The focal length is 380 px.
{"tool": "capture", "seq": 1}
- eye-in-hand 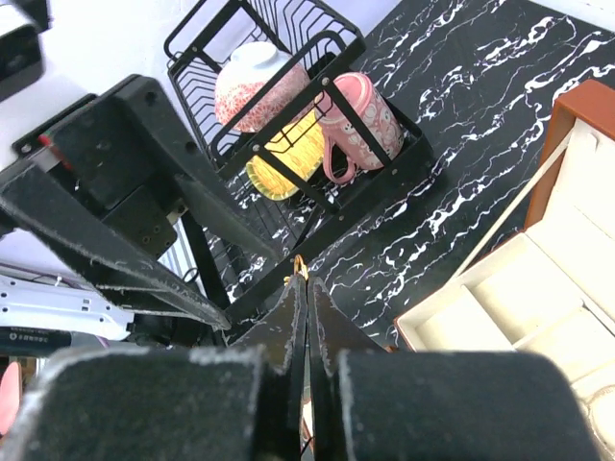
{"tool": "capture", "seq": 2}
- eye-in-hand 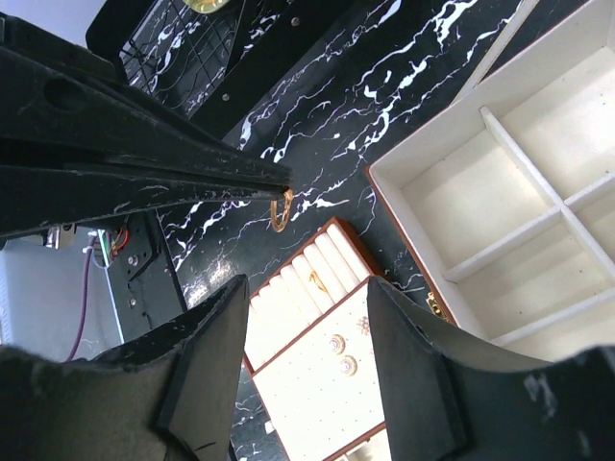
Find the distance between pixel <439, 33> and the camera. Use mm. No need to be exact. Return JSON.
{"answer_mm": 311}
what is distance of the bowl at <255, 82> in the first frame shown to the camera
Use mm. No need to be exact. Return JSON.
{"answer_mm": 372}
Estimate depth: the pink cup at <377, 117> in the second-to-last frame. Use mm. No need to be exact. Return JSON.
{"answer_mm": 487}
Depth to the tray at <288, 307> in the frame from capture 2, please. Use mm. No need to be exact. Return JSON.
{"answer_mm": 332}
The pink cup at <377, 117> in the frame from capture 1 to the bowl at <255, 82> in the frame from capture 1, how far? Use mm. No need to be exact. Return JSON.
{"answer_mm": 183}
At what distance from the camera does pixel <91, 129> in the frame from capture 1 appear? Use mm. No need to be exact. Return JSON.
{"answer_mm": 188}
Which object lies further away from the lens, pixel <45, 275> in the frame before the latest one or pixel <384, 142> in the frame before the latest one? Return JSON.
{"answer": "pixel <45, 275> in the frame before the latest one"}
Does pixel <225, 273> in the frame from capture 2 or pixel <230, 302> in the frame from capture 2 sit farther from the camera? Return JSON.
{"answer": "pixel <225, 273> in the frame from capture 2"}
